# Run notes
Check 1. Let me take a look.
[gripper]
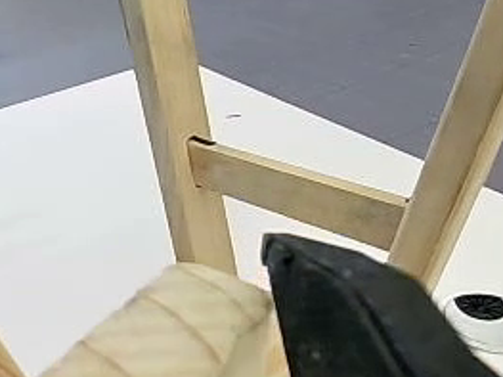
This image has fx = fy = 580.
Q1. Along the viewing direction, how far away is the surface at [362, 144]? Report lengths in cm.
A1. 57.8 centimeters

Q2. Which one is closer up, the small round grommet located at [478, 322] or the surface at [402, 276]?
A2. the surface at [402, 276]

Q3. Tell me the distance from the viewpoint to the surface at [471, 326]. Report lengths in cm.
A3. 37.5 centimeters

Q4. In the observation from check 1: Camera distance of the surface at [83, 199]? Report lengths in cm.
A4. 53.9 centimeters

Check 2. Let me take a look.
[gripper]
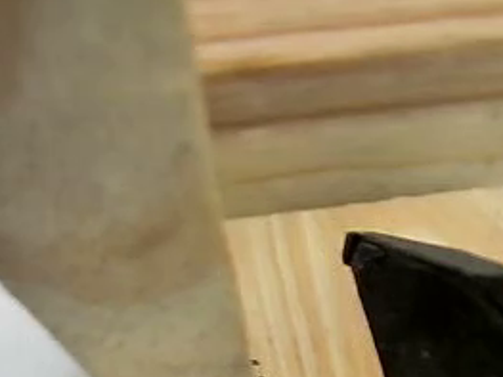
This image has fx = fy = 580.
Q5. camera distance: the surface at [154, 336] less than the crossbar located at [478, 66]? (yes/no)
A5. no

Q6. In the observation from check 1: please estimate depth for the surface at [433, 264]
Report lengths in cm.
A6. 18.1 centimeters

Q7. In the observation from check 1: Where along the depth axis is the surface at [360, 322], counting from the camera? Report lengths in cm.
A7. 7.3 centimeters

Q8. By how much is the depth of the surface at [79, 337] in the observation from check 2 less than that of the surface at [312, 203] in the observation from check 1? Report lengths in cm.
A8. 13.0 centimeters

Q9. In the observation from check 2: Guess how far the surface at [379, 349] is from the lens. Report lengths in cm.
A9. 9.6 centimeters

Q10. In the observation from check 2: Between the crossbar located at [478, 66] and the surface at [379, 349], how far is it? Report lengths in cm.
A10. 5.5 centimeters

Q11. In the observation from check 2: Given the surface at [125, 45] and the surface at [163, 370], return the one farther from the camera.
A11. the surface at [163, 370]

